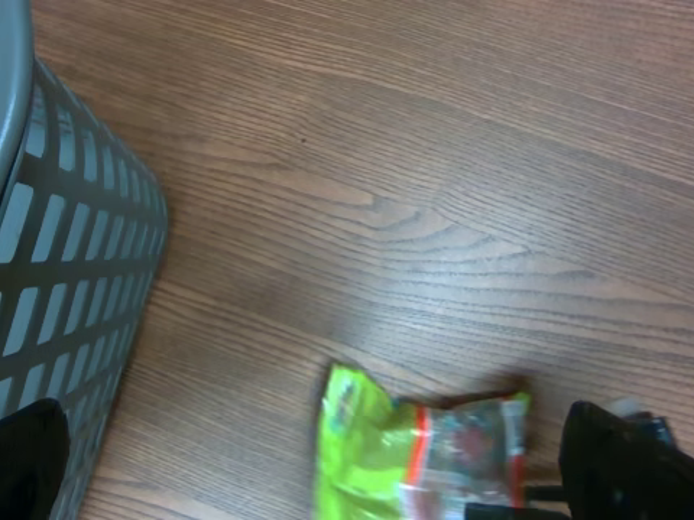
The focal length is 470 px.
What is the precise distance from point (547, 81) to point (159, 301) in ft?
1.20

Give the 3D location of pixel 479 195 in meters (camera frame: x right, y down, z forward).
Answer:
(0.107, -0.052, 0.392)

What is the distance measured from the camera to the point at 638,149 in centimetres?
39.9

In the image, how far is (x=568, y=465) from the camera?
90 millimetres

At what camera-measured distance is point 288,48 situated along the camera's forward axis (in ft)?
1.28

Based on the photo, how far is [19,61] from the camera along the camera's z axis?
0.330 feet

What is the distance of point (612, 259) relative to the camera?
1.297 ft

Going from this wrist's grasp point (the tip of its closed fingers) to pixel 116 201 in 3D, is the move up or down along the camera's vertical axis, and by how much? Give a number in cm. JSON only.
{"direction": "up", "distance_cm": 6.3}

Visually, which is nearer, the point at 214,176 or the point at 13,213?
the point at 13,213

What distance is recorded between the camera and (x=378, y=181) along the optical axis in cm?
38.9

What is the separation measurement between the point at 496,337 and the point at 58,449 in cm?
35.1

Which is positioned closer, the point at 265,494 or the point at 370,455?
the point at 370,455

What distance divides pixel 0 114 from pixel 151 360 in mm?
312

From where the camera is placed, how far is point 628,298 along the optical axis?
0.40 metres

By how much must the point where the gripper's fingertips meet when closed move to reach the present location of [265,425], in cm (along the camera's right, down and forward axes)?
(-5.9, 10.2, 28.5)

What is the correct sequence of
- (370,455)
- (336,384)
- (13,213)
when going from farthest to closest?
(336,384) > (370,455) > (13,213)

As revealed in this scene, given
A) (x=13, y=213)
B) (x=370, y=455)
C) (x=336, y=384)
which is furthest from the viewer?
(x=336, y=384)

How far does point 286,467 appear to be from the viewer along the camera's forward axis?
379 mm

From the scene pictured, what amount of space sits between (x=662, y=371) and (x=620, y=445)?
383mm

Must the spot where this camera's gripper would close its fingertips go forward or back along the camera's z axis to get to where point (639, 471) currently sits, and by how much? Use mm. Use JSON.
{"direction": "back", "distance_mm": 21}

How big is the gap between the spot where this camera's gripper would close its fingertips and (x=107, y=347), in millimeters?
239

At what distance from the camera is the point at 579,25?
0.40 meters

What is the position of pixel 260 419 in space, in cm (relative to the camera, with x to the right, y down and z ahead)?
(-7.1, 13.1, 37.9)

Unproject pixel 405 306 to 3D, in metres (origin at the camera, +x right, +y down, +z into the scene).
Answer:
(0.046, 0.038, 0.387)

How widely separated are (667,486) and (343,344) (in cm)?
32.1

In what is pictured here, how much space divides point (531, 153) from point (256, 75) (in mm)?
235
